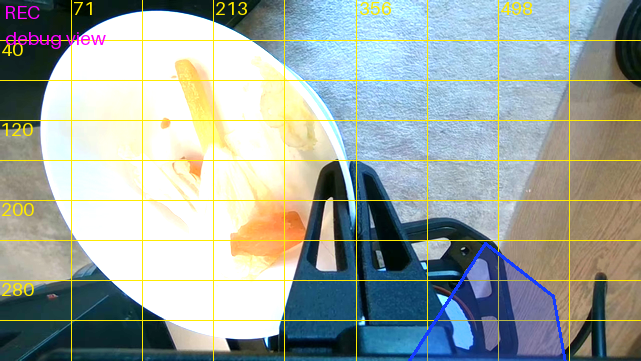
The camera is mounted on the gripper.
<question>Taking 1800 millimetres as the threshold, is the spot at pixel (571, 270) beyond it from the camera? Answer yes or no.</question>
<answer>no</answer>
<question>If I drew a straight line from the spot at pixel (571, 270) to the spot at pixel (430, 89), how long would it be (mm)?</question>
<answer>621 millimetres</answer>
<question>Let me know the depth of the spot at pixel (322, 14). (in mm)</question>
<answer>I'd say 661 millimetres.</answer>
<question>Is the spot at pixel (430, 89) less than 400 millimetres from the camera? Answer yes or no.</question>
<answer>no</answer>
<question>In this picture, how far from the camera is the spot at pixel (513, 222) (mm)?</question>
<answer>Close to 792 millimetres.</answer>
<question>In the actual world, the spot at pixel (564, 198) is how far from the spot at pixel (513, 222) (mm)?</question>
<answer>126 millimetres</answer>
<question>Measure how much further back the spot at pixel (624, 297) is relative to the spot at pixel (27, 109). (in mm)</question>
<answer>My estimate is 533 millimetres.</answer>
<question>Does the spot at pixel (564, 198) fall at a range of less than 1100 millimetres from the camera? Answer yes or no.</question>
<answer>yes</answer>
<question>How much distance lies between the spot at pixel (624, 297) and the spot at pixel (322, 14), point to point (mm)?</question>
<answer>I get 1066 millimetres.</answer>
